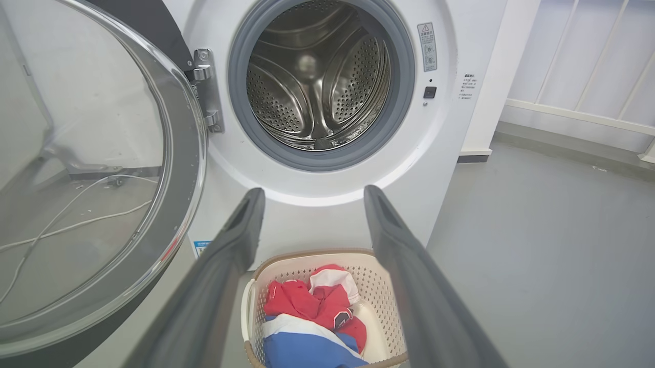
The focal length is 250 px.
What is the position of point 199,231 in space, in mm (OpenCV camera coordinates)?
(-284, 122, 559)

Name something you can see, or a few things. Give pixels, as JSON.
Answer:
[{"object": "door", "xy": [77, 153]}]

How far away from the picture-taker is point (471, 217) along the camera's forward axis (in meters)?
0.93

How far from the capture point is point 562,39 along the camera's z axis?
135.1cm

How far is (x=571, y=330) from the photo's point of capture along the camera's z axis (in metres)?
0.56

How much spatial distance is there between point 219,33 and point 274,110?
17.40 inches

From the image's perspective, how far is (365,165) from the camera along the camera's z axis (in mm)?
548

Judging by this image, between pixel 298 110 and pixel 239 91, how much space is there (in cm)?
41.5

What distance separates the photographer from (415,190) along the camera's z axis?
584mm

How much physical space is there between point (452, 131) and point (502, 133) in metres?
1.42

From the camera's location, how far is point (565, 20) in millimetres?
1306

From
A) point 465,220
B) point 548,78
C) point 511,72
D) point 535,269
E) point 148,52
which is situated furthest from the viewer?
point 548,78

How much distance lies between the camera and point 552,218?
92.9 centimetres

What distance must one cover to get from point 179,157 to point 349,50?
650 millimetres

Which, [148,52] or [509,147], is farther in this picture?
[509,147]

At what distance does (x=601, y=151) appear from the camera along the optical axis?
4.528 feet

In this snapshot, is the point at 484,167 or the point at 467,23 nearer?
the point at 467,23

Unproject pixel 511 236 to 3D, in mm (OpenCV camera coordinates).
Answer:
(640, 207, 842)
